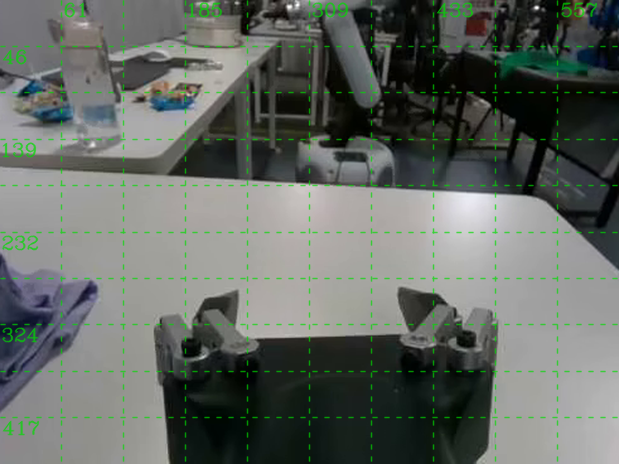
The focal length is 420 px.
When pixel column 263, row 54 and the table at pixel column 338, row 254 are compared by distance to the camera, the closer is the table at pixel column 338, row 254.
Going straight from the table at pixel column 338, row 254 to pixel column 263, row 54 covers 6 feet.
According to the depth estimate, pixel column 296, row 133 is 12 feet from the camera.
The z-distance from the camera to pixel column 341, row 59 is 7 feet.
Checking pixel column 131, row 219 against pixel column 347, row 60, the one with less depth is pixel column 131, row 219.
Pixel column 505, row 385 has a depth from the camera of 1 foot.
